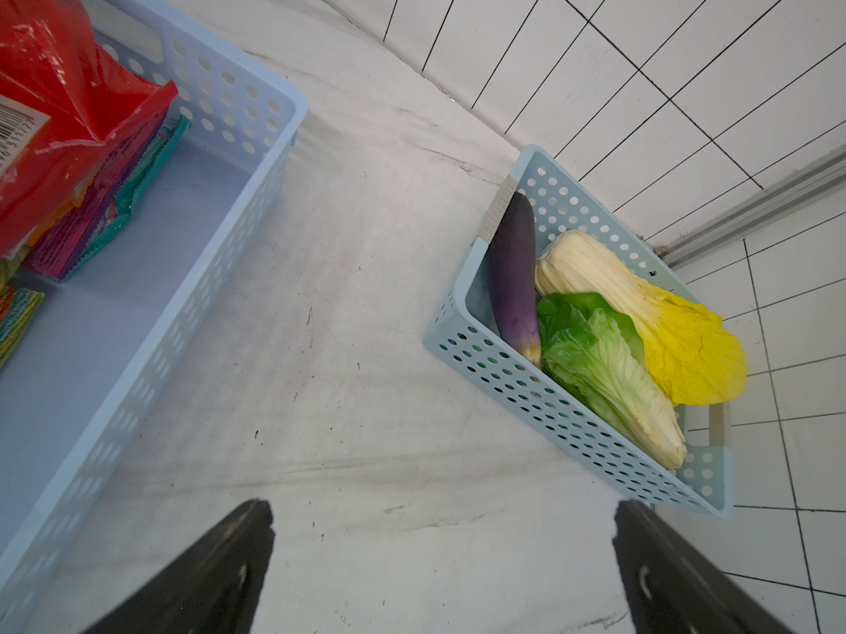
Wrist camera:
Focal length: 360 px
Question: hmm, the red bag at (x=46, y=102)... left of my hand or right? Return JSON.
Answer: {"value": "left"}

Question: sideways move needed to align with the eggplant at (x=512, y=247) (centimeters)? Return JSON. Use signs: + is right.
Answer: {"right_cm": 6.2}

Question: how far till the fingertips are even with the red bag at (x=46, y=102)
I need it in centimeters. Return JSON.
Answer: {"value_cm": 11.4}

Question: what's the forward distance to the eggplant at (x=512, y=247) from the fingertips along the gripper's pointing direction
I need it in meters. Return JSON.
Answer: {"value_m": 0.261}

